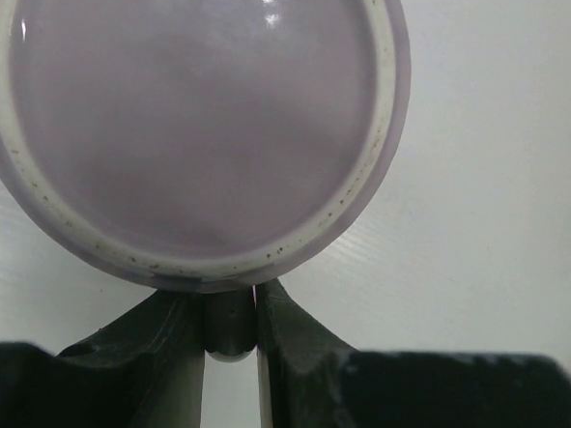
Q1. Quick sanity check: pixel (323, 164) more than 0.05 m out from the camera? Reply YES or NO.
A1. YES

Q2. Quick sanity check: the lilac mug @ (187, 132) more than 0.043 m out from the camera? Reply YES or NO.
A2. YES

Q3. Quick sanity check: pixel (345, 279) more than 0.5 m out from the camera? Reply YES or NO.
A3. NO

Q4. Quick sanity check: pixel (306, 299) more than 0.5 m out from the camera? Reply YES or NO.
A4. NO

